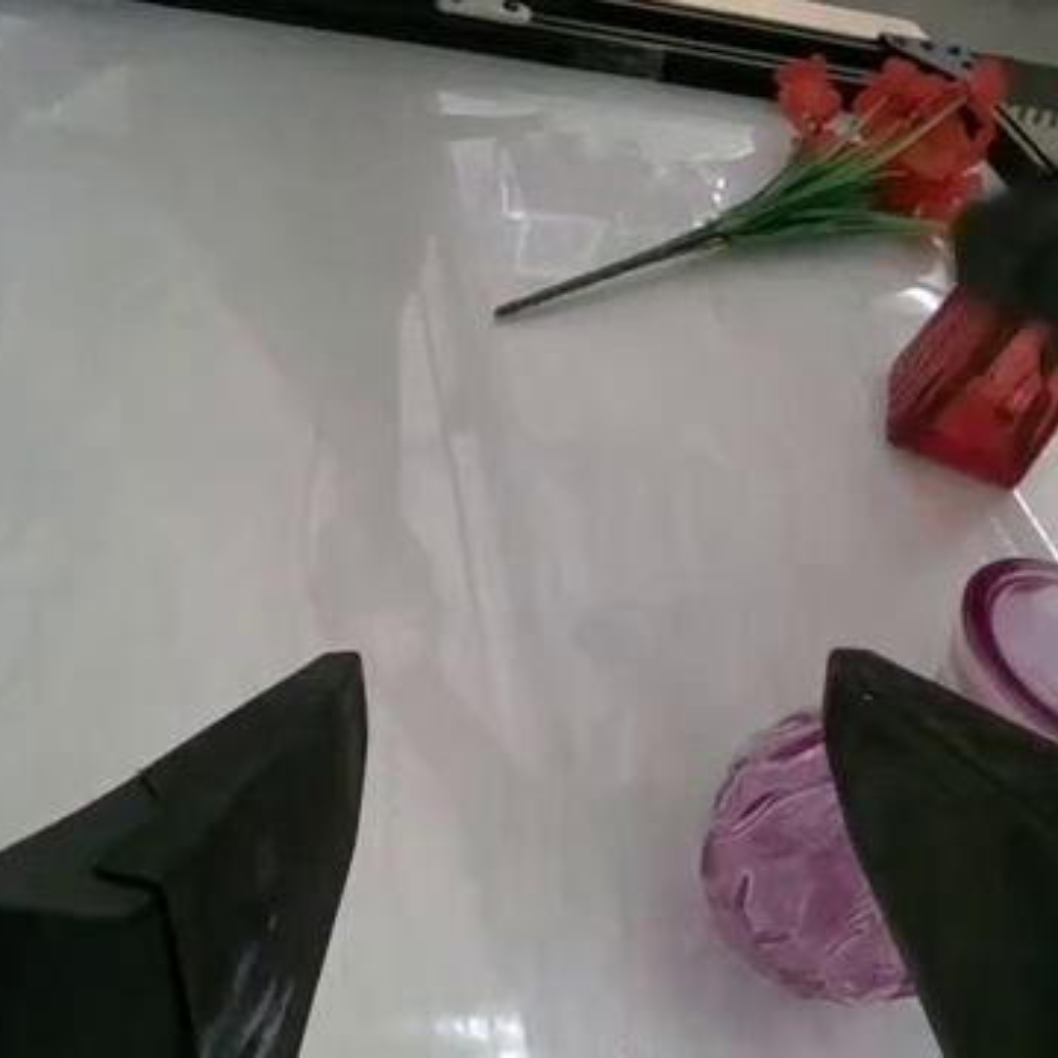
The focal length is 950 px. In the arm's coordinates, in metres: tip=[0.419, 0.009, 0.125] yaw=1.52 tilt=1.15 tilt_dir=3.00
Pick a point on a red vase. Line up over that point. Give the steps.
Red vase: pixel (988, 377)
Going straight down, the gripper lands at: (444, 1037)
Gap right in the picture ≈ 0.177 m
Gap up in the picture ≈ 0.209 m
Picture right, in the arm's axes = (cos(yaw), sin(yaw)) = (cos(1.52), sin(1.52)) = (0.051, 0.999)
Picture up, in the arm's axes = (-sin(yaw), cos(yaw)) = (-0.999, 0.051)
Move = gap right × picture right + gap up × picture up = 0.177 × (0.051, 0.999) + 0.209 × (-0.999, 0.051) = (-0.200, 0.187) m
New position = tip + move = (0.419, 0.009) + (-0.200, 0.187) = (0.219, 0.196) m
Length of the move = √((-0.200)² + 0.187²) = 0.274 m
Lined up to begin with (within 0.02 m)? 0.274 ≥ 0.02, so no
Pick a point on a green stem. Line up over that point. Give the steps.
Green stem: pixel (703, 236)
Going straight down, the gripper lands at: (444, 1037)
Gap right in the picture ≈ 0.094 m
Gap up in the picture ≈ 0.317 m
Picture right, in the arm's axes = (cos(yaw), sin(yaw)) = (cos(1.52), sin(1.52)) = (0.051, 0.999)
Picture up, in the arm's axes = (-sin(yaw), cos(yaw)) = (-0.999, 0.051)
Move = gap right × picture right + gap up × picture up = 0.094 × (0.051, 0.999) + 0.317 × (-0.999, 0.051) = (-0.312, 0.110) m
New position = tip + move = (0.419, 0.009) + (-0.312, 0.110) = (0.107, 0.119) m
Length of the move = √((-0.312)² + 0.110²) = 0.331 m
Lined up to begin with (within 0.02 m)? 0.331 ≥ 0.02, so no
